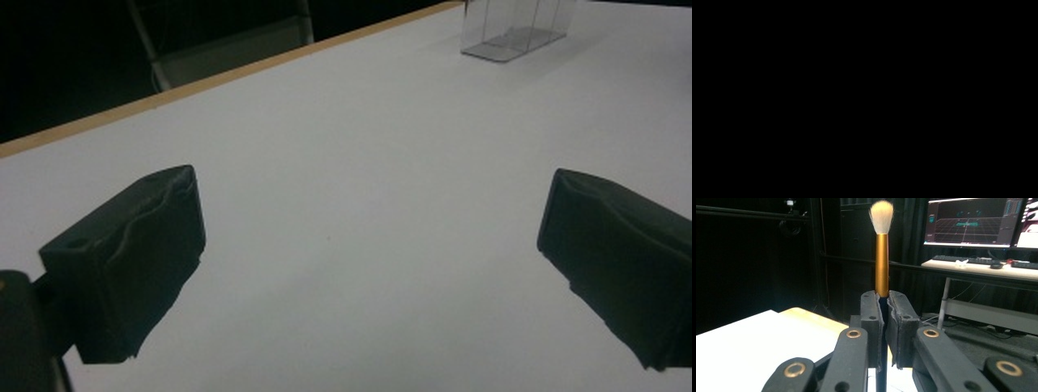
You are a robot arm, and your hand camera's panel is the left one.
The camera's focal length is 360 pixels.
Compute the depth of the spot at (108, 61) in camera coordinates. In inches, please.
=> 64.2 inches
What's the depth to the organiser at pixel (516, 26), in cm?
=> 36.9 centimetres
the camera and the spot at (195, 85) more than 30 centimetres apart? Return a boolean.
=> true
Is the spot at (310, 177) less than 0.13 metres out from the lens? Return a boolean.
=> false
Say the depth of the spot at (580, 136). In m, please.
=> 0.264 metres
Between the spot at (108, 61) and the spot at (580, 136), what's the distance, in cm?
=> 196.1 centimetres
